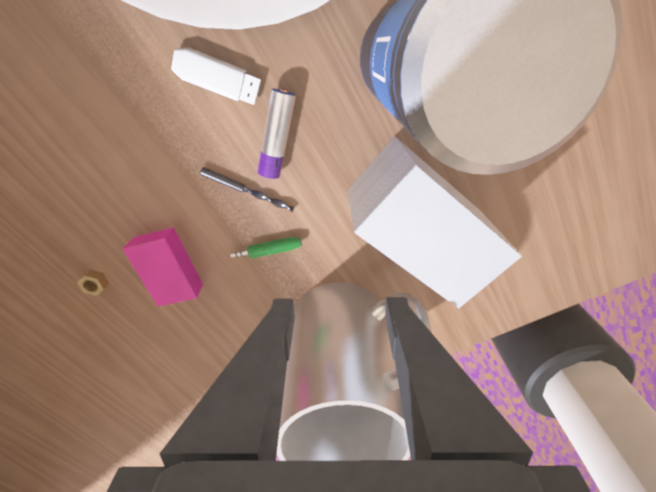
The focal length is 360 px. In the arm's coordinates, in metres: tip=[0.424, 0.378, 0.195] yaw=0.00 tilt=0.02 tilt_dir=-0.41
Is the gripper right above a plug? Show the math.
Plug: pixel (270, 248)
Going straight down, the gripper lands at: (333, 199)
Offset right in the image ≈ -0.044 m
Offset up in the image ≈ -0.031 m
Image right, in the arm's axes = (cos(yaw), sin(yaw)) = (cos(0.00), sin(0.00)) = (1.000, 0.000)
Image up, in the arm's axes = (-sin(yaw), cos(yaw)) = (0.000, 1.000)
Move = offset right · image right + offset up · image up = -0.044 · (1.000, 0.000) + (-0.031) · (0.000, 1.000) = (-0.044, -0.031) m
Goal = tip + move = (0.424, 0.378) + (-0.044, -0.031) = (0.380, 0.347) m
Length of the move = √((-0.044)² + (-0.031)²) = 0.054 m
Lined up (within 0.02 m)? 0.054 ≥ 0.02, so no
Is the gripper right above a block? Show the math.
Block: pixel (427, 225)
Going straight down, the gripper lands at: (333, 199)
Offset right in the image ≈ 0.047 m
Offset up in the image ≈ 0.010 m (measured in the arm's xy plane; from this camera angle, the point appears below the landing spot)
Image right, in the arm's axes = (cos(yaw), sin(yaw)) = (cos(0.00), sin(0.00)) = (1.000, 0.000)
Image up, in the arm's axes = (-sin(yaw), cos(yaw)) = (0.000, 1.000)
Move = offset right · image right + offset up · image up = 0.047 · (1.000, 0.000) + 0.010 · (0.000, 1.000) = (0.047, 0.010) m
Goal = tip + move = (0.424, 0.378) + (0.047, 0.010) = (0.471, 0.388) m
Length of the move = √(0.047² + 0.010²) = 0.048 m
Lined up (within 0.02 m)? 0.048 ≥ 0.02, so no
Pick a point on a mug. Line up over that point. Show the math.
Mug: pixel (343, 373)
Going straight down, the gripper lands at: (333, 199)
Offset right in the image ≈ 0.003 m
Offset up in the image ≈ -0.067 m
Image right, in the arm's axes = (cos(yaw), sin(yaw)) = (cos(0.00), sin(0.00)) = (1.000, 0.000)
Image up, in the arm's axes = (-sin(yaw), cos(yaw)) = (0.000, 1.000)
Move = offset right · image right + offset up · image up = 0.003 · (1.000, 0.000) + (-0.067) · (0.000, 1.000) = (0.003, -0.067) m
Goal = tip + move = (0.424, 0.378) + (0.003, -0.067) = (0.427, 0.311) m
Length of the move = √(0.003² + (-0.067)²) = 0.067 m
Lined up before moving (within 0.02 m)? 0.067 ≥ 0.02, so no
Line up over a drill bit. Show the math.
Drill bit: pixel (242, 188)
Going straight down, the gripper lands at: (333, 199)
Offset right in the image ≈ -0.058 m
Offset up in the image ≈ 0.012 m
Image right, in the arm's axes = (cos(yaw), sin(yaw)) = (cos(0.00), sin(0.00)) = (1.000, 0.000)
Image up, in the arm's axes = (-sin(yaw), cos(yaw)) = (0.000, 1.000)
Move = offset right · image right + offset up · image up = -0.058 · (1.000, 0.000) + 0.012 · (0.000, 1.000) = (-0.058, 0.012) m
Goal = tip + move = (0.424, 0.378) + (-0.058, 0.012) = (0.366, 0.390) m
Length of the move = √((-0.058)² + 0.012²) = 0.059 m
Lined up before moving (within 0.02 m)? 0.059 ≥ 0.02, so no
